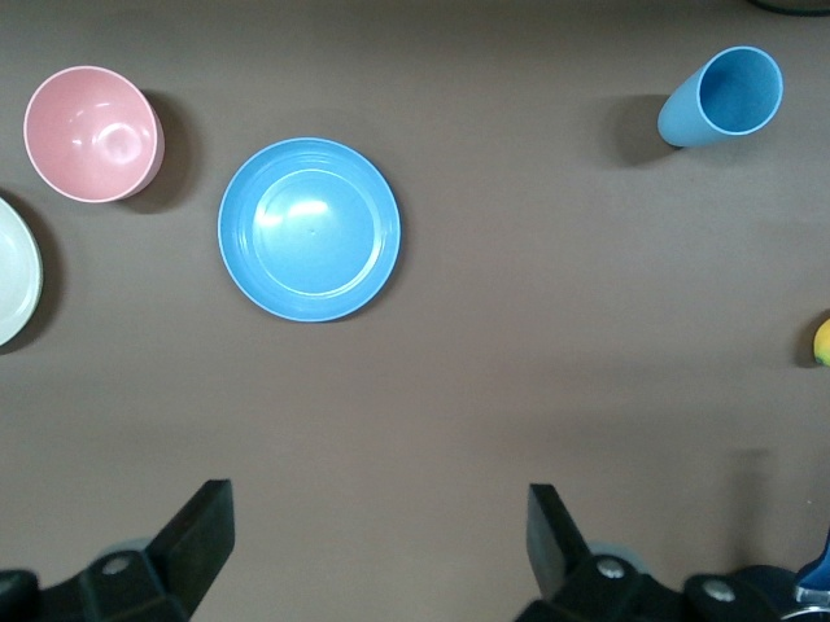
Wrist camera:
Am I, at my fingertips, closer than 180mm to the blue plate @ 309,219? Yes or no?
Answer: no
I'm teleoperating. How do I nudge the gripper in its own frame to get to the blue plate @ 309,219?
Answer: 107mm left, 117mm up, 412mm forward
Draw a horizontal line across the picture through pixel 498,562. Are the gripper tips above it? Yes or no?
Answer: yes
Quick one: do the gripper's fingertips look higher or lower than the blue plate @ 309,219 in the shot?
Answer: lower
